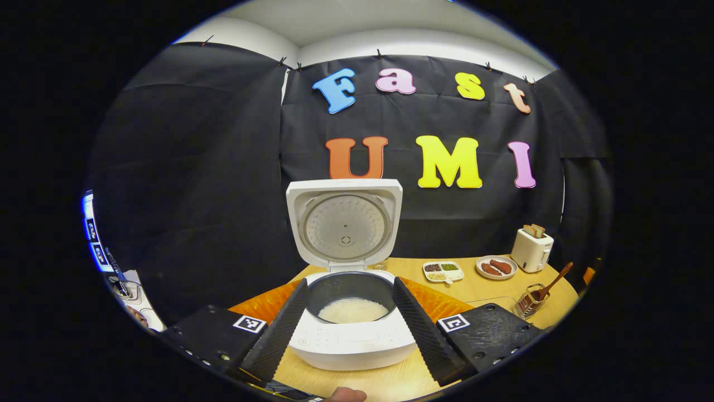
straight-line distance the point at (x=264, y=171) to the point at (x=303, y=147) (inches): 10
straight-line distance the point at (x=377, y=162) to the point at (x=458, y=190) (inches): 16
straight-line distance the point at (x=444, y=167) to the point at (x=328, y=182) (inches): 25
